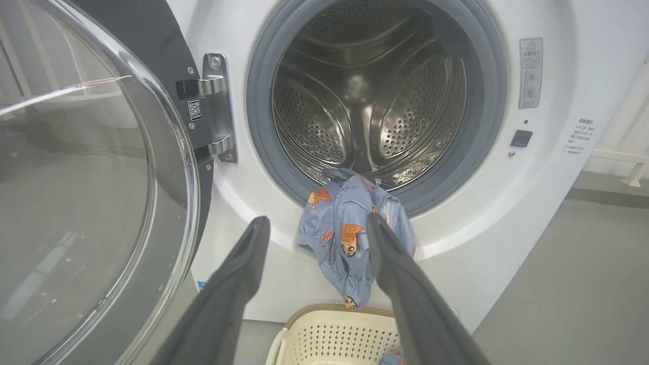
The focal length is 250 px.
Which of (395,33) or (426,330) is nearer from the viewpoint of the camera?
(426,330)

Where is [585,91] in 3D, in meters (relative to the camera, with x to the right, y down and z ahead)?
(0.307, -0.124, 0.277)

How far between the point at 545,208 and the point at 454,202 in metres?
0.129

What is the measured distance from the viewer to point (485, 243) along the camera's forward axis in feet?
1.300

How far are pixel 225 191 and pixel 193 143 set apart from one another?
113 millimetres

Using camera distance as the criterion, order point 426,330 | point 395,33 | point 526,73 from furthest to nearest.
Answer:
point 395,33 → point 526,73 → point 426,330

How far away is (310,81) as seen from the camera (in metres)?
0.617

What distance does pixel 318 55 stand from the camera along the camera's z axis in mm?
576

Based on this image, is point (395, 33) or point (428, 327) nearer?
point (428, 327)

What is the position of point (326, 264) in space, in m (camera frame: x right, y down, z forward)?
(0.003, 0.110, 0.401)

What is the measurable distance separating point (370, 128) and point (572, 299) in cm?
75.0

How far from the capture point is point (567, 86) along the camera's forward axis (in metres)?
0.282

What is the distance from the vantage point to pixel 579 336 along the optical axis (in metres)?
0.582

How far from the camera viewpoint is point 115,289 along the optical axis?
21.9 centimetres

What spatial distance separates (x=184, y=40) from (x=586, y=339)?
0.997 metres

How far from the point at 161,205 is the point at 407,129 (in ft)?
2.006

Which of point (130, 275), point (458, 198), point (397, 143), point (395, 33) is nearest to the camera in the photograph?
point (130, 275)

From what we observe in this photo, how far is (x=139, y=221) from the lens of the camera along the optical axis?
0.234 m

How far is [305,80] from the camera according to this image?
617mm

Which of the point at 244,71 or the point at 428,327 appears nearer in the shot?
the point at 428,327

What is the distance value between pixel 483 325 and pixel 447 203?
1.361 ft

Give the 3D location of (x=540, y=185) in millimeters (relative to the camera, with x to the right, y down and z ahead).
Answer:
(302, -16, 341)

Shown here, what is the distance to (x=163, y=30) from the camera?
0.219 metres
